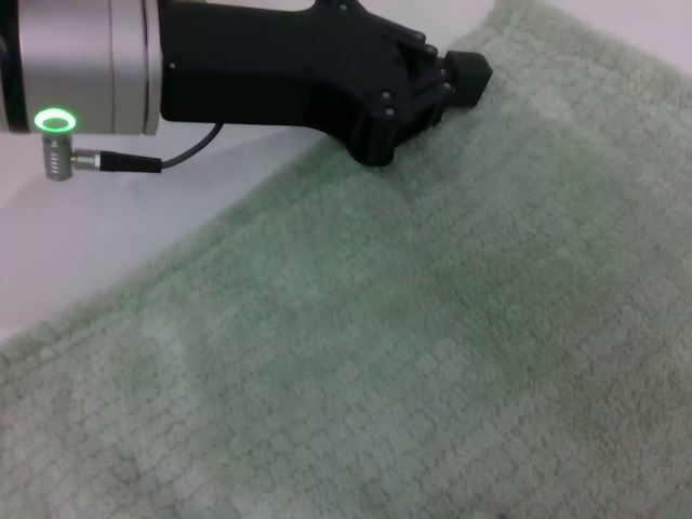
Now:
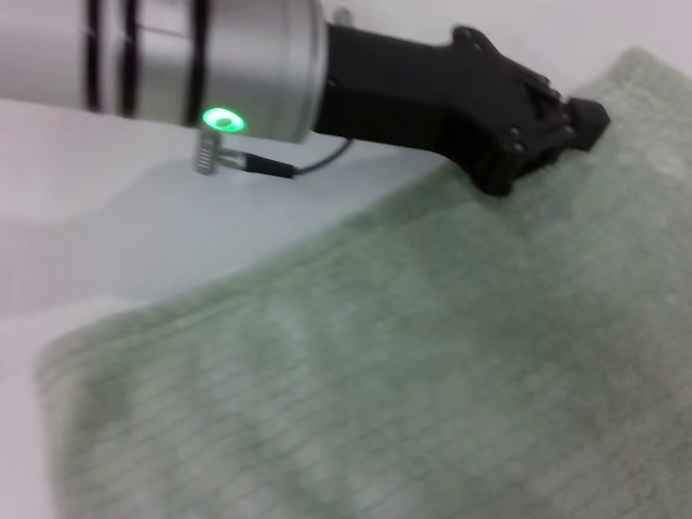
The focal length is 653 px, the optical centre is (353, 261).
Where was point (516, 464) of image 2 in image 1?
[413, 456]
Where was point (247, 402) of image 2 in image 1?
[123, 431]
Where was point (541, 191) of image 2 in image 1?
[423, 156]
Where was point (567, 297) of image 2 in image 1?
[457, 266]
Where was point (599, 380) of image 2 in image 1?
[495, 351]
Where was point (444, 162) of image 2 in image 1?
[322, 136]
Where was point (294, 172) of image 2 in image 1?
[162, 165]
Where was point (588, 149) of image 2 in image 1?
[473, 104]
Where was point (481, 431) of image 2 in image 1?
[375, 426]
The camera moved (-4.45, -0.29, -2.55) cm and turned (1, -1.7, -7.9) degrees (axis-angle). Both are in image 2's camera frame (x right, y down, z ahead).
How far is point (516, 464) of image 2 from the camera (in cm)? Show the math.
Same point in image 1: (413, 456)
Lens distortion: small
Corrected for the turn = (413, 456) rotated by (-1, 1.7, 7.9) degrees = (404, 477)
Shift in x = 404 − 516 = -112 px
Pixels from centre = 404 − 353 = 51 px
Depth = (focal length × move right − pixels from centre × move ahead) ÷ shift = (653 × (-4.45) − 51 × (-2.55)) ÷ (-112) = (-2905.85 − (-130.05)) ÷ (-112) = -2775.8 ÷ (-112) = 24.8 cm
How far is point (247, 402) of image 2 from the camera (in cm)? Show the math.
Same point in image 1: (123, 431)
Lens distortion: small
Corrected for the turn = (123, 431) rotated by (-1, 1.7, 7.9) degrees = (122, 410)
Shift in x = 122 − 247 = -125 px
Pixels from centre = 122 − 353 = -231 px
Depth = (focal length × move right − pixels from centre × move ahead) ÷ shift = (653 × (-4.45) − (-231) × (-2.55)) ÷ (-125) = (-2905.85 − 589.05) ÷ (-125) = -3494.9 ÷ (-125) = 28.0 cm
